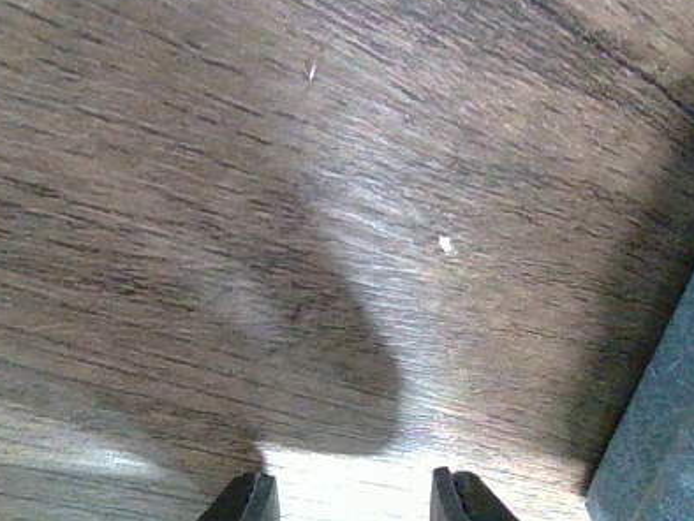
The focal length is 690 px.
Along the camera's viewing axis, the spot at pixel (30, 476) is 80 millimeters out.
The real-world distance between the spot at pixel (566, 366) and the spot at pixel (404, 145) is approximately 50 millimeters.
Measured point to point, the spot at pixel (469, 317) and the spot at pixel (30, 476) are 59 millimeters apart.
